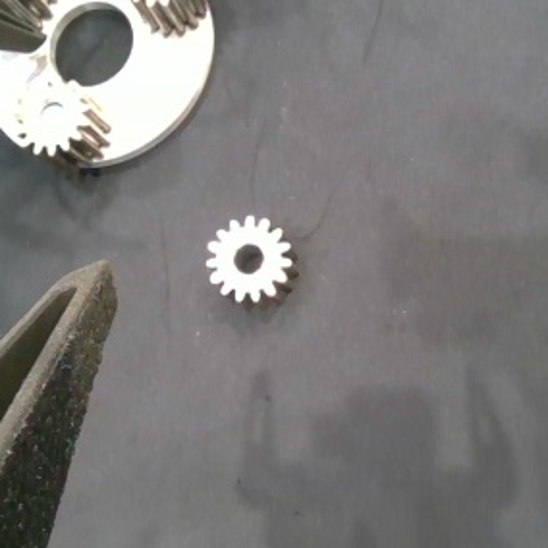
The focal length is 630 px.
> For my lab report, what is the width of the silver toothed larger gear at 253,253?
4.0 centimeters
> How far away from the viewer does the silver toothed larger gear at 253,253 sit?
30.7 centimeters
